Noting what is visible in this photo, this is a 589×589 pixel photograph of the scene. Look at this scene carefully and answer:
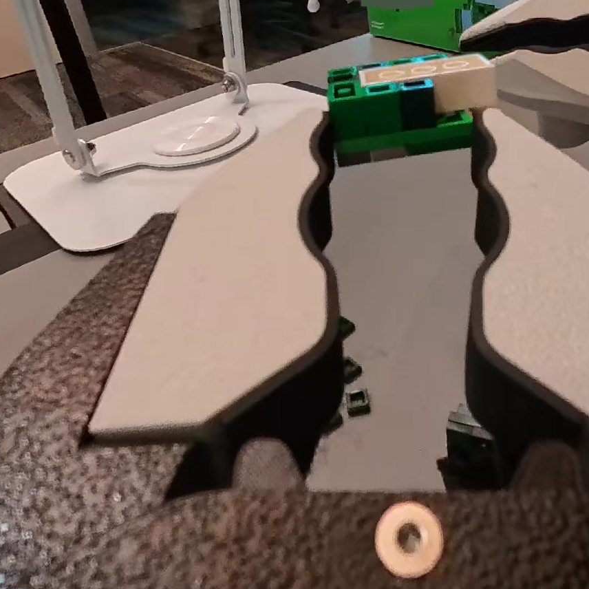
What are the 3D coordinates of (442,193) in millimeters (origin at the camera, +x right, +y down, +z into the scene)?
(85, -58, 307)

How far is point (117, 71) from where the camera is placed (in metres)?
3.174

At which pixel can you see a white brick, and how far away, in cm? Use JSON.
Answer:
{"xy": [457, 87], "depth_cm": 11.7}

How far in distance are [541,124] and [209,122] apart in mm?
280

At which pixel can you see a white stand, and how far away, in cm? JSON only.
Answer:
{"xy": [171, 151], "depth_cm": 39.3}

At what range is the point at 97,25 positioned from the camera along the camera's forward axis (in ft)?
11.758

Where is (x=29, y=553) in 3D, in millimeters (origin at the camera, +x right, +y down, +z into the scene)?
(-23, 22, 65)

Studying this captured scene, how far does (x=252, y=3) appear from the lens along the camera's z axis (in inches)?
119.95

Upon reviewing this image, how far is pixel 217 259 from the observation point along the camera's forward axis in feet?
0.293

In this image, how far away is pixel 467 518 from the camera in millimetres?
56

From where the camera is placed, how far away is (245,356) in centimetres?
7.7

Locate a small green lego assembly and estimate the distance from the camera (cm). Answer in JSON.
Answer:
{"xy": [386, 112], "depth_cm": 11.7}

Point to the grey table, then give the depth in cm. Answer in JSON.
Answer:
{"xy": [386, 265], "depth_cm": 26.8}

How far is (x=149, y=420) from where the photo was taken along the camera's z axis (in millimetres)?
73

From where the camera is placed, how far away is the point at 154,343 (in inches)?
3.14

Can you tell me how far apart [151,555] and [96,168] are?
0.380 m
